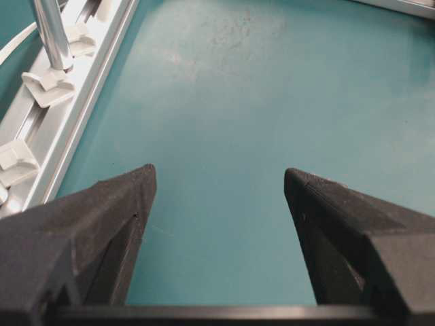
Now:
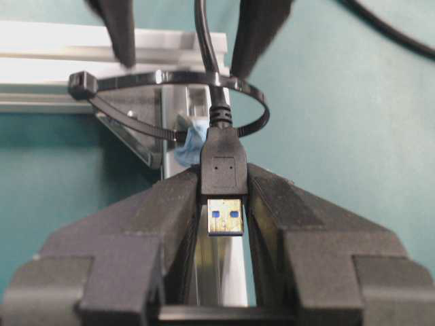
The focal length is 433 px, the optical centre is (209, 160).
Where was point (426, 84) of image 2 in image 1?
out of view
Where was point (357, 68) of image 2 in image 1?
out of view
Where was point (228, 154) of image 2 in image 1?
out of view
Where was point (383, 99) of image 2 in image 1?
out of view
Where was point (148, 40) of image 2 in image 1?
out of view
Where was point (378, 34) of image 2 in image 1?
out of view
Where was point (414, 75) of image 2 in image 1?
out of view
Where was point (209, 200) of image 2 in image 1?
out of view
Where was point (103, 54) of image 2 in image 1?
out of view
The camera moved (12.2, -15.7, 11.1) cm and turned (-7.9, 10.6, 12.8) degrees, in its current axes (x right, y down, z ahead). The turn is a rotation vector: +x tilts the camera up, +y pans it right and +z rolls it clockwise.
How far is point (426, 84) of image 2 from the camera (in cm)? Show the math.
In image 1: out of view, so can't triangulate
Estimated depth ≈ 26.5 cm
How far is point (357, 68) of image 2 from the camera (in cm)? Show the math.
In image 1: out of view, so can't triangulate
Estimated depth ≈ 25.9 cm
